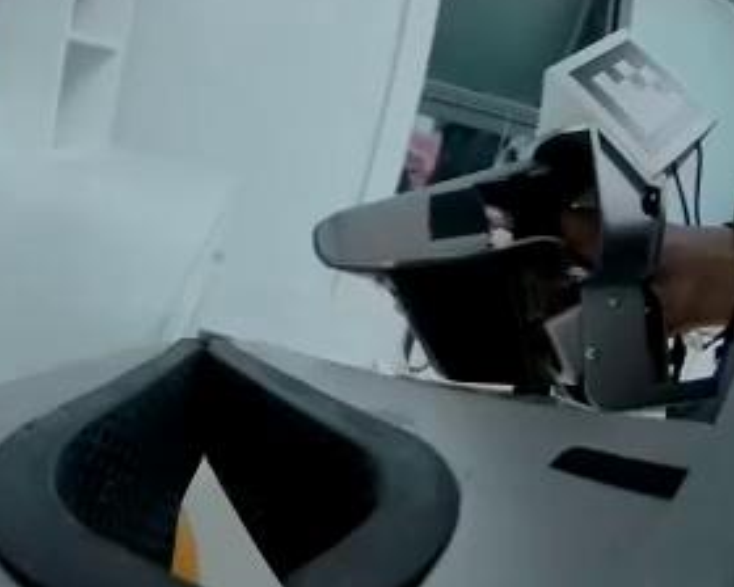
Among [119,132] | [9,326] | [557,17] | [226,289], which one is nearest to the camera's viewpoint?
[9,326]

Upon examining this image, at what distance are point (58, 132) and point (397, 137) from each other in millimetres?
1022

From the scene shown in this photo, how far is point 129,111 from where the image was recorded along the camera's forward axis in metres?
0.987

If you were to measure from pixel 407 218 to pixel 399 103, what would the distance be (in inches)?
46.55

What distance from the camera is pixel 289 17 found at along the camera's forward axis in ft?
3.257

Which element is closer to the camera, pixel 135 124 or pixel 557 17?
pixel 135 124

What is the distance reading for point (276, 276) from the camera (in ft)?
4.499

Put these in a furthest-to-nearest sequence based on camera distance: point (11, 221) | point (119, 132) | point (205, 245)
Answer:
point (119, 132), point (205, 245), point (11, 221)

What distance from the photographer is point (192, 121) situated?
41.71 inches

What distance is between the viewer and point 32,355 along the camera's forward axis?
230mm

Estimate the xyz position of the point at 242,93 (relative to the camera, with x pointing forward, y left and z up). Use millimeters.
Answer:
(1061, 346, 597)

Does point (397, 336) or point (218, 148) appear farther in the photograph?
point (397, 336)

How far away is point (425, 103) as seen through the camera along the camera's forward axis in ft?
4.881

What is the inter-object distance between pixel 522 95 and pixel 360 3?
2.952 feet

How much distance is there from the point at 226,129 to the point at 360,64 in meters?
0.471

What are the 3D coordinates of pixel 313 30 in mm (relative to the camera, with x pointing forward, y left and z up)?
(1032, 109, 775)

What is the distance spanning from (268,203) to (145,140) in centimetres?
45.7

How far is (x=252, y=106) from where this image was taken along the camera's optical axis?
108.8 centimetres

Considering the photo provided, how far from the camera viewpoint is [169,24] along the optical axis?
0.896m

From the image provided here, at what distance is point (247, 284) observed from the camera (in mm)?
1362

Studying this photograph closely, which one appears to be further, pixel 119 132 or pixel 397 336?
pixel 397 336

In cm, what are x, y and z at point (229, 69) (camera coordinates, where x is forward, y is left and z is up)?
(101.5, 37.7, 66.3)

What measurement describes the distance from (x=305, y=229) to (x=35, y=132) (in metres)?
0.903
